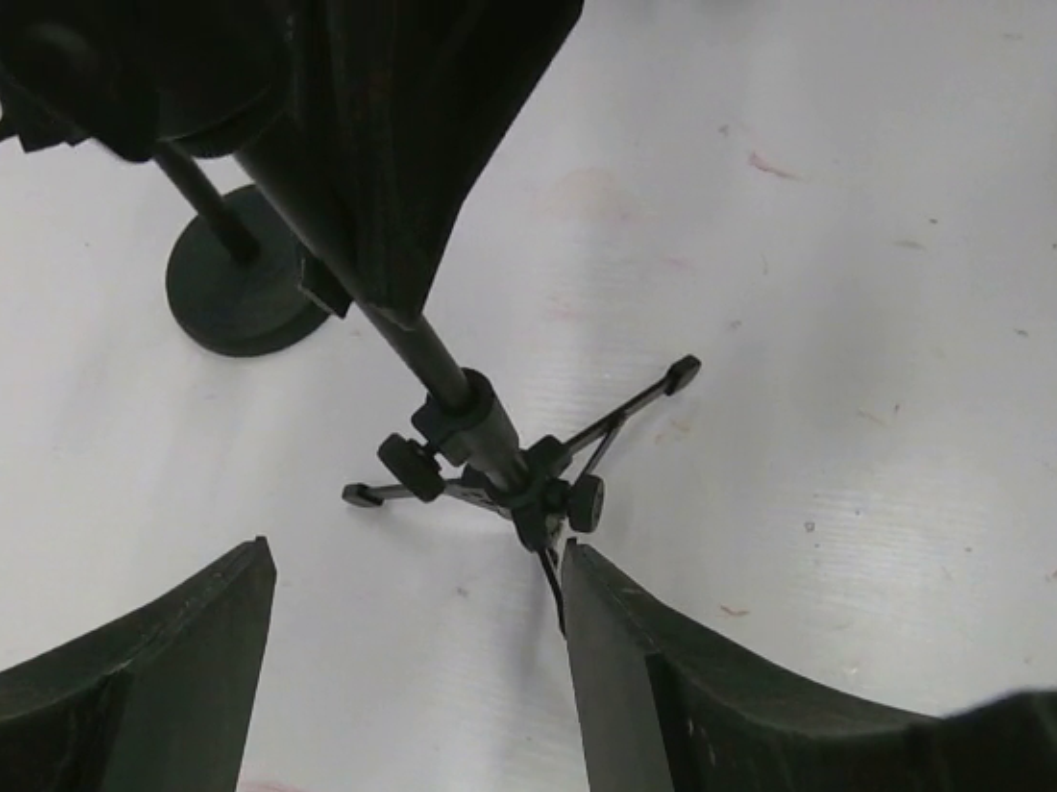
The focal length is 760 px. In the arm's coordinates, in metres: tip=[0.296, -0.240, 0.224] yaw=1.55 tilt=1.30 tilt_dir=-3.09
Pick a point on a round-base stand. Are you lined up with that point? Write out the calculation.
Round-base stand: pixel (241, 308)
Going straight down, the gripper lands at: (551, 695)
Error right in the picture ≈ -0.158 m
Error up in the picture ≈ 0.213 m
Picture right, in the arm's axes = (cos(yaw), sin(yaw)) = (cos(1.55), sin(1.55)) = (0.021, 1.000)
Picture up, in the arm's axes = (-sin(yaw), cos(yaw)) = (-1.000, 0.021)
Move = error right · picture right + error up · picture up = -0.158 · (0.021, 1.000) + 0.213 · (-1.000, 0.021) = (-0.216, -0.154) m
New position = tip + move = (0.296, -0.240) + (-0.216, -0.154) = (0.080, -0.394) m
Length of the move = √((-0.216)² + (-0.154)²) = 0.265 m
Lined up (within 0.02 m)? 0.265 ≥ 0.02, so no
